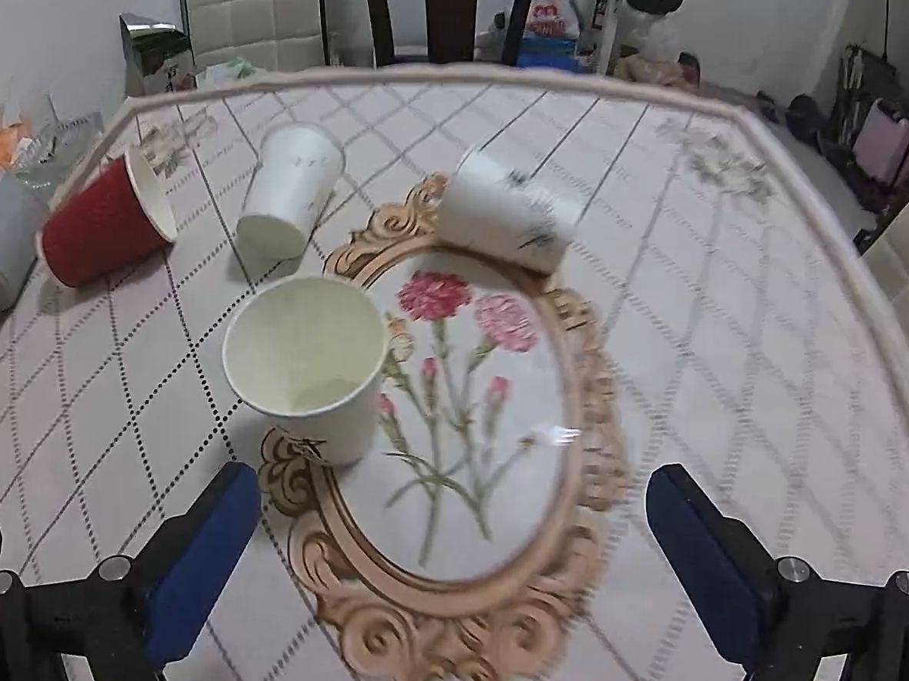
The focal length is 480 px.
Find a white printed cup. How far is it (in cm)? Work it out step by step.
Position in the image: (492, 210)
Endpoints: (447, 189), (566, 248)
Apparent size = √((566 − 447)² + (248 − 189)²) = 133 px
Physical size ≈ 8.8 cm
Depth = focal length × physical size / apparent size = 480 × 8.8 / 133 = 31.8 cm
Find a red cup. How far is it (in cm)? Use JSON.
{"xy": [119, 217], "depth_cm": 28.5}
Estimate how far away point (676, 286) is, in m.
0.347
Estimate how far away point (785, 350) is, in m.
0.318
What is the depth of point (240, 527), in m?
0.105
